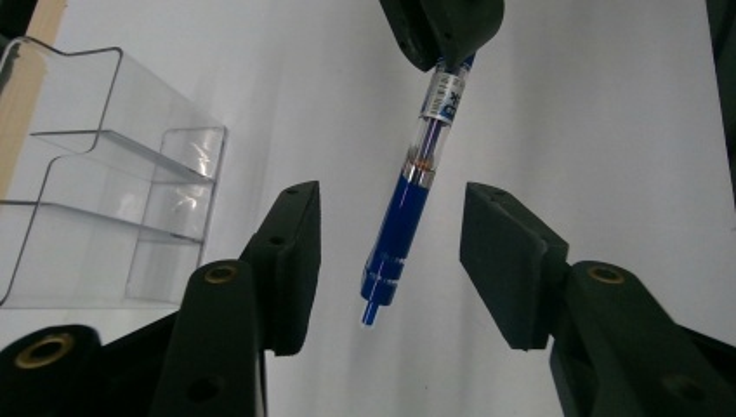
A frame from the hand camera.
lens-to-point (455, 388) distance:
18 cm.
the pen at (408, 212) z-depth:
13 cm.
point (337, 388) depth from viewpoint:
20 cm.
